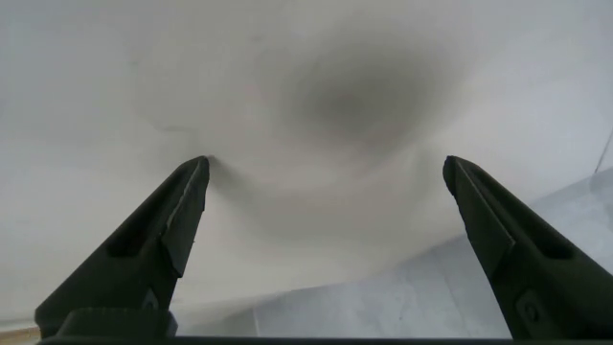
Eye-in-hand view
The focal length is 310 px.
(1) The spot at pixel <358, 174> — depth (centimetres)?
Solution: 18.6 centimetres.
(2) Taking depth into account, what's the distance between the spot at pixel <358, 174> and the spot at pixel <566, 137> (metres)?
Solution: 0.149 metres.
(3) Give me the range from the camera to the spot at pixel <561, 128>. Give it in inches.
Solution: 7.8 inches.
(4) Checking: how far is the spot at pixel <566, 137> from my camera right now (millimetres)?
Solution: 209 millimetres.
